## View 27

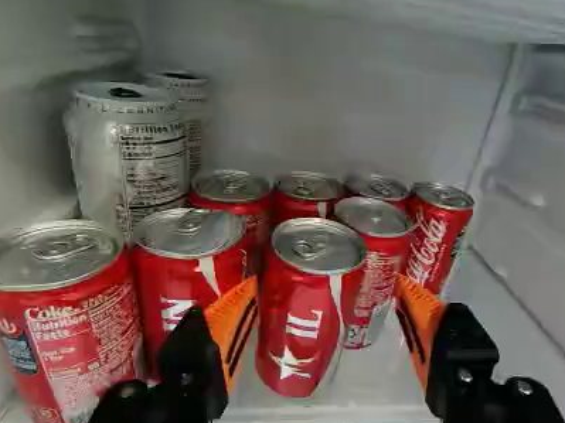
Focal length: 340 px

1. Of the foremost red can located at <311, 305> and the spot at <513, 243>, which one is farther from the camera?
the spot at <513, 243>
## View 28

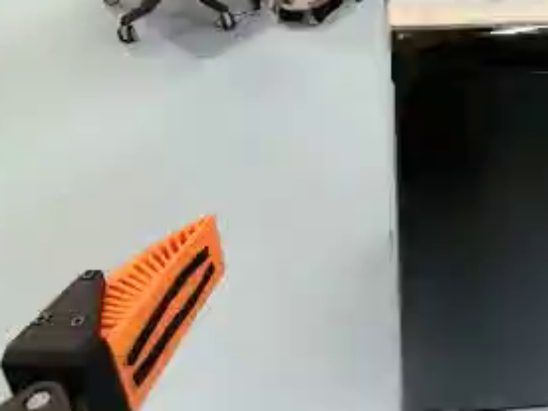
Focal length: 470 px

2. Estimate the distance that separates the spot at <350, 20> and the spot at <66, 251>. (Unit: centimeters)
131.8 centimeters
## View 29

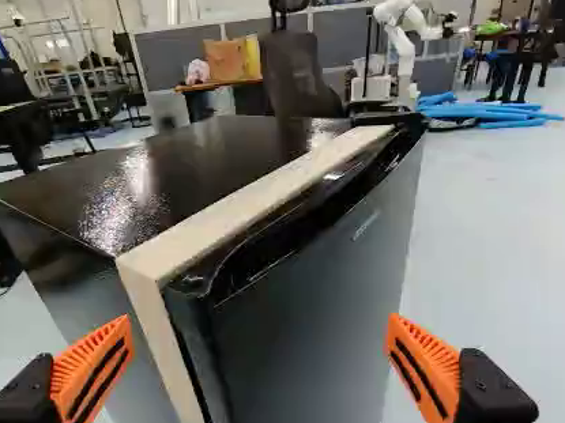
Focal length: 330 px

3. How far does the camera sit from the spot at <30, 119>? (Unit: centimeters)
202.1 centimeters
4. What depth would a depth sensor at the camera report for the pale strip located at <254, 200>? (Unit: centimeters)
28.7 centimeters
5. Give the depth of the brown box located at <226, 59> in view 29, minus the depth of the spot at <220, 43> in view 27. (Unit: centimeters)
251.5 centimeters
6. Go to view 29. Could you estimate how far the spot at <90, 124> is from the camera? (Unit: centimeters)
509.4 centimeters
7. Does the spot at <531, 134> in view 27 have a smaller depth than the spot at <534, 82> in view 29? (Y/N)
Y
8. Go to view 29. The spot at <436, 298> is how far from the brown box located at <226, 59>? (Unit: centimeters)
247.2 centimeters
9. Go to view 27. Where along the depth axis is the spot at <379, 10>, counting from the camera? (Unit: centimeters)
23.2 centimeters
